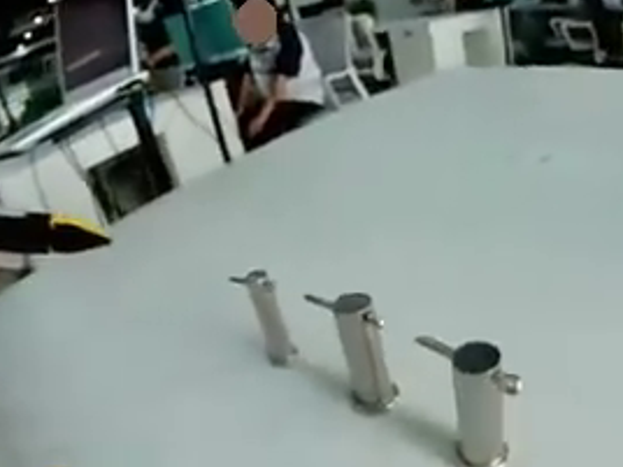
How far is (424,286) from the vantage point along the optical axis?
0.340 metres

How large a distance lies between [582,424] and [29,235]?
0.358m

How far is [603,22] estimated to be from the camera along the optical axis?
387.4cm

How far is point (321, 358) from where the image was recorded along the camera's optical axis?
0.979 feet

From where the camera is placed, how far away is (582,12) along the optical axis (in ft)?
13.074

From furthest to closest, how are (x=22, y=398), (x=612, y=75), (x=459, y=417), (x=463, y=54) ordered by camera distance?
1. (x=463, y=54)
2. (x=612, y=75)
3. (x=22, y=398)
4. (x=459, y=417)

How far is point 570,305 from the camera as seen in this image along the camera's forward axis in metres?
0.278

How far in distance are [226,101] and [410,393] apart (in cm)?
227.0

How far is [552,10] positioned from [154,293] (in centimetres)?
441.4

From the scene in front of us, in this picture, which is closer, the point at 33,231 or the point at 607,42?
the point at 33,231

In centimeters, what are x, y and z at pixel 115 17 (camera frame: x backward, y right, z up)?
(-74.9, -33.9, 37.5)

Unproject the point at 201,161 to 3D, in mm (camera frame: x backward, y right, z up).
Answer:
(-2273, -518, 341)

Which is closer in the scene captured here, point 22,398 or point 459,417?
point 459,417

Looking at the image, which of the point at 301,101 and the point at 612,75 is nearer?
the point at 612,75

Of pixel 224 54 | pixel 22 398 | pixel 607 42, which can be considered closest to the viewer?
pixel 22 398

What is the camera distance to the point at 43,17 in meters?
3.988

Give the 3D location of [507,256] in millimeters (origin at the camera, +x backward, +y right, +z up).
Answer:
(-348, 146, -16)

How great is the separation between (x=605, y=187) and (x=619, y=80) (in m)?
0.539

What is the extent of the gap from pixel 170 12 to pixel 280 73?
2.322ft

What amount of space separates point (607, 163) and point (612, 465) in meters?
0.378

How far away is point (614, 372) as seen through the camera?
0.717 ft

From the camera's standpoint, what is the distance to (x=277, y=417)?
0.261 metres

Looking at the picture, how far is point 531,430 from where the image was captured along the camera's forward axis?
0.205 metres
